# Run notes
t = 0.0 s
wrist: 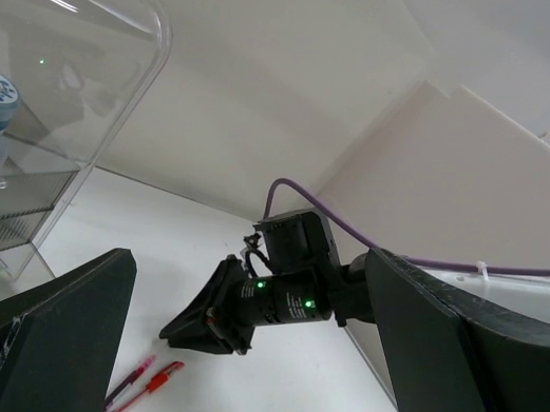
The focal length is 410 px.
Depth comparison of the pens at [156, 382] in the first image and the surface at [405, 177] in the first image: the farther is the surface at [405, 177] in the first image.
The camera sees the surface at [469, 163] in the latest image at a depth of 88.1 centimeters.
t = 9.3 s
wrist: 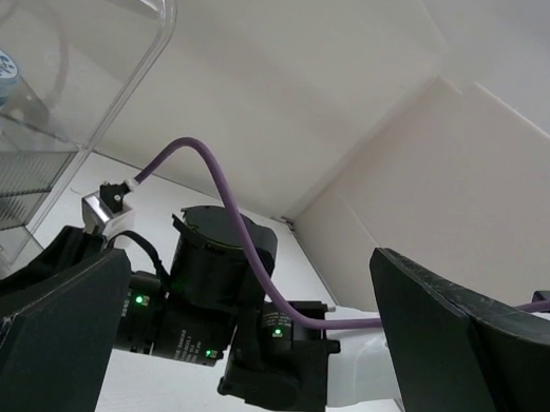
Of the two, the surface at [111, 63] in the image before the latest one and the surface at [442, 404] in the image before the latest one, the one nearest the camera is the surface at [442, 404] in the image before the latest one.
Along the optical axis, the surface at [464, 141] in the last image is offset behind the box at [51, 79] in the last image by 45.4 centimeters.
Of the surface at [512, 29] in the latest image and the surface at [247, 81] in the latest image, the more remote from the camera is the surface at [512, 29] in the latest image.
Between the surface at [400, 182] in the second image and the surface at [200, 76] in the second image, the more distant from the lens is the surface at [400, 182] in the second image.
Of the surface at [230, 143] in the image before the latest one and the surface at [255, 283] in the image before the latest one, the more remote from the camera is the surface at [230, 143] in the image before the latest one.
